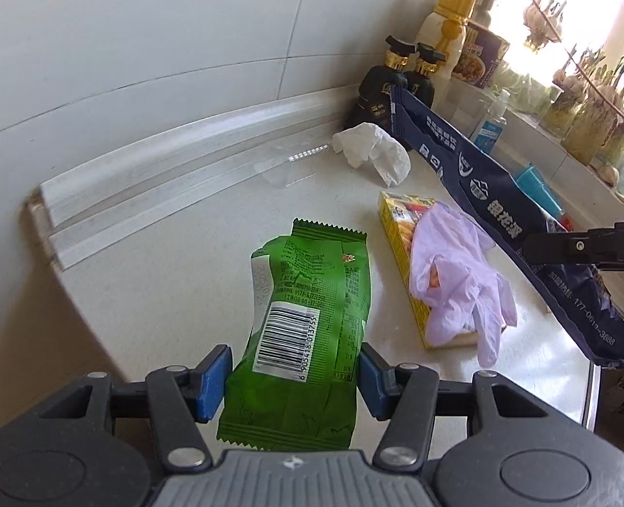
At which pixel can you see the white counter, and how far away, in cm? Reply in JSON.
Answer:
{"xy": [179, 303], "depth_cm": 23.0}

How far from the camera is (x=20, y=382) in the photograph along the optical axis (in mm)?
251

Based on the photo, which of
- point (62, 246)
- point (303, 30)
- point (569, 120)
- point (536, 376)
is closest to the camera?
point (62, 246)

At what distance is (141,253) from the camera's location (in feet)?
0.816

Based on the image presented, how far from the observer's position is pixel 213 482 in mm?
50

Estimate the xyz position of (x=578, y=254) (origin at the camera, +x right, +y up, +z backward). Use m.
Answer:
(0.154, 0.001, -0.161)

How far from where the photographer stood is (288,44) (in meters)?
0.304

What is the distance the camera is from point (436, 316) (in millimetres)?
246

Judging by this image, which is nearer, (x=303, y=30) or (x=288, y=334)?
(x=288, y=334)

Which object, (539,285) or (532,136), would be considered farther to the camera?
(532,136)

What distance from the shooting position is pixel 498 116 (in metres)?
0.456

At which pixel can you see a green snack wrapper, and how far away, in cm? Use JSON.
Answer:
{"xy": [309, 317], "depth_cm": 13.6}

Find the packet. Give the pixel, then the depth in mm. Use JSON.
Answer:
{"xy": [488, 192], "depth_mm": 202}

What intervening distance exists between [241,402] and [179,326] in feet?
0.388

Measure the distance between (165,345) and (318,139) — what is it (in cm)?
32.2

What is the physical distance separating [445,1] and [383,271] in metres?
0.398

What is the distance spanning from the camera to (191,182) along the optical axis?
0.995ft

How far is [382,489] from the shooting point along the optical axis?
0.049m

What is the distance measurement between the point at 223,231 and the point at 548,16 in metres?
0.587

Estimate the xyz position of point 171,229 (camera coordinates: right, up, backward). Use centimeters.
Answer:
(-11.4, 2.0, -27.2)
